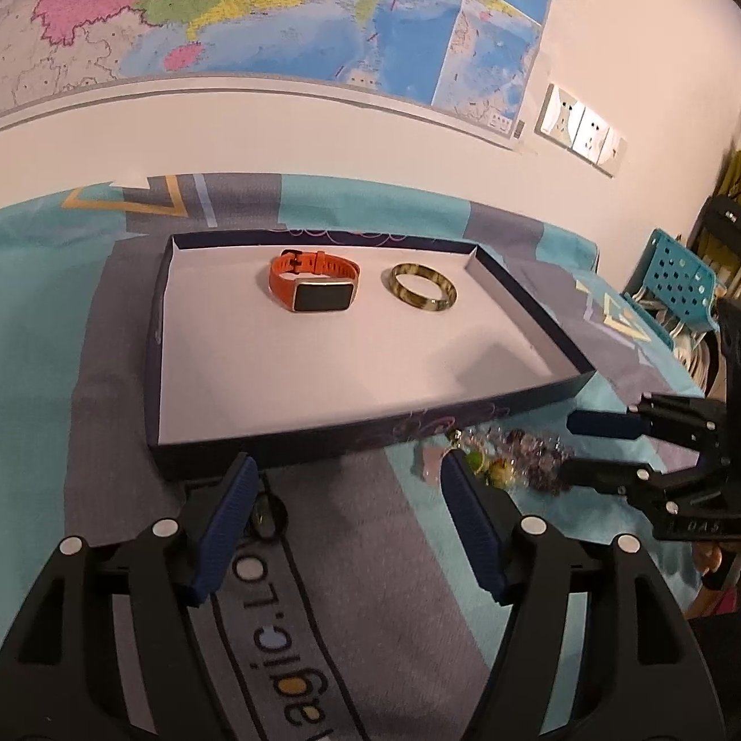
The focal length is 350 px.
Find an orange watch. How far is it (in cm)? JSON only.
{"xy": [330, 292], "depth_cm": 23.5}
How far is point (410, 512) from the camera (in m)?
0.158
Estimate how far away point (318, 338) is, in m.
0.226
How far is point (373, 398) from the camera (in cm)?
20.2
